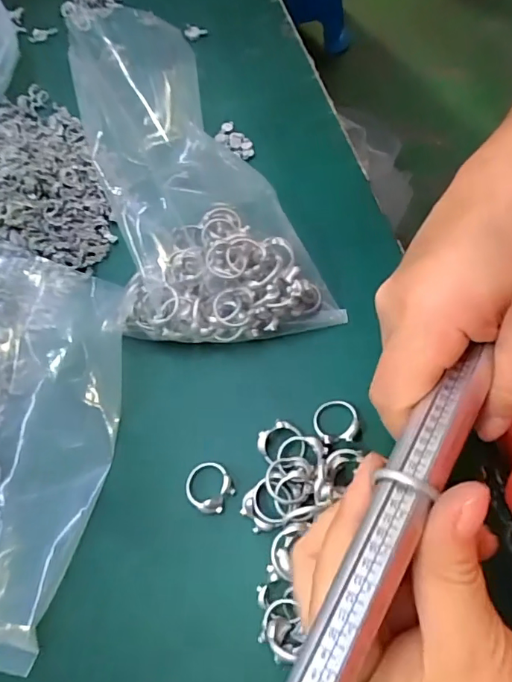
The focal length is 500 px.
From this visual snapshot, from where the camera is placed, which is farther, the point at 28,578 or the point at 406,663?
the point at 28,578

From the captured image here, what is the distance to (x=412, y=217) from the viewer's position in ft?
2.57

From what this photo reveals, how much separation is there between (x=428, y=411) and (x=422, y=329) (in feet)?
0.10

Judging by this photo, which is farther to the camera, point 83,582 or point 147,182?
point 147,182

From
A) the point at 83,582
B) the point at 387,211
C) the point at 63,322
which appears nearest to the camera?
the point at 83,582

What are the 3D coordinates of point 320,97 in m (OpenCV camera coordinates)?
(0.048, -0.182, 0.363)

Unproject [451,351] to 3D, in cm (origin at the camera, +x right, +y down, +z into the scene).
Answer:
(7.0, 0.3, 17.6)

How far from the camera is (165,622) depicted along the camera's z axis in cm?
24.9

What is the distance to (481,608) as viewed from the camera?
14.9cm

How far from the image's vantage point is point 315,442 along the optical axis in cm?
25.9

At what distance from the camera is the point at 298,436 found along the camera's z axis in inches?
10.44

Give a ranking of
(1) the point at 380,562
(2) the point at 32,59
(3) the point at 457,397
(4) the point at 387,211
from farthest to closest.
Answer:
(4) the point at 387,211
(2) the point at 32,59
(3) the point at 457,397
(1) the point at 380,562

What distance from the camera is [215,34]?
396 millimetres

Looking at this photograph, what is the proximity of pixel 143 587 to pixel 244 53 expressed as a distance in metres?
0.38

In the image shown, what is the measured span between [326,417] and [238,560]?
8.5cm

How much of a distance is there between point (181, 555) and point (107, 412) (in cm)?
8.6

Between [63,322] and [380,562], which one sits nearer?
[380,562]

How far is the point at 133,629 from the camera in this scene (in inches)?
9.78

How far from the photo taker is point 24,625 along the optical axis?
24.5 centimetres

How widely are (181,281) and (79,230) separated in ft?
0.29

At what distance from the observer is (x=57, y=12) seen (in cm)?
42.1

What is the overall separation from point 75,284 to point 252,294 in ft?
0.39

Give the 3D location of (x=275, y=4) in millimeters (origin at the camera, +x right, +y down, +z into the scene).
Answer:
(16, -277, 398)
